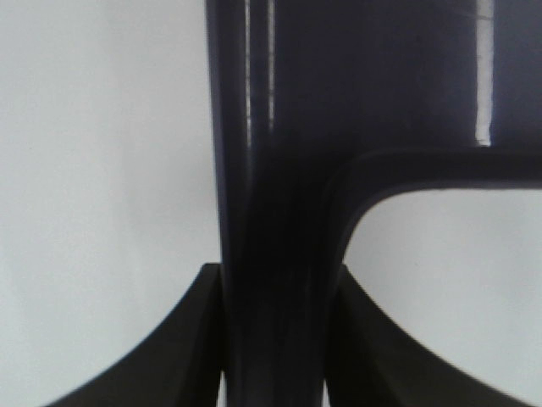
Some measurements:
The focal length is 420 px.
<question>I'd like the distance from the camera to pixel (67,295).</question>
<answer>20 cm</answer>
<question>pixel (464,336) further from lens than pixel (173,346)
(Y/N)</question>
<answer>Y</answer>
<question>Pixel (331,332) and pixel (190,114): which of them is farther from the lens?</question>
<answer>pixel (190,114)</answer>
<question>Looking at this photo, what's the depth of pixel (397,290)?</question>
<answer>20 cm</answer>
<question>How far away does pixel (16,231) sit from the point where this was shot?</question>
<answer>19 cm</answer>
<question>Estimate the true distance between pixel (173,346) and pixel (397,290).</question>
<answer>15 cm</answer>
